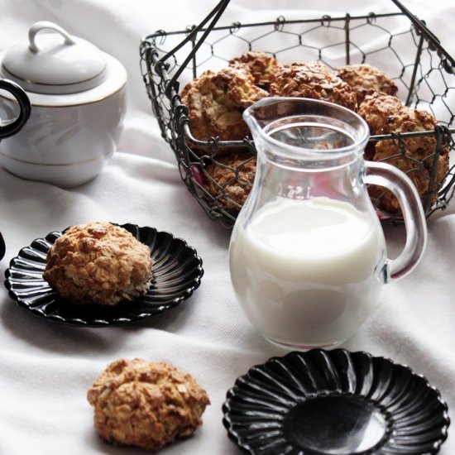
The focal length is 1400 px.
<question>Looking at the white milk seen at (307, 270), how wide is it?</question>
<answer>9.0 cm</answer>
<question>open gripper how much for the lid knob seen at (45, 26)?</question>
<answer>3.0 cm</answer>
<question>I'd like the real length of the black scalloped plate seen at (155, 300), please.</question>
<answer>12.8 cm</answer>
<question>Measure the width of the glass pitcher seen at (316, 224) from the image.</question>
<answer>11.4 cm</answer>
<question>Which one is closer to the lens, the white milk seen at (307, 270) or the lid knob seen at (45, 26), in this image?</question>
<answer>the white milk</answer>
